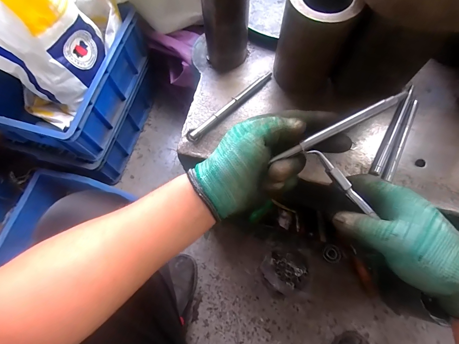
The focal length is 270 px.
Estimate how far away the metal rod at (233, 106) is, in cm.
41.7
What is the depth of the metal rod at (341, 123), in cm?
28.9
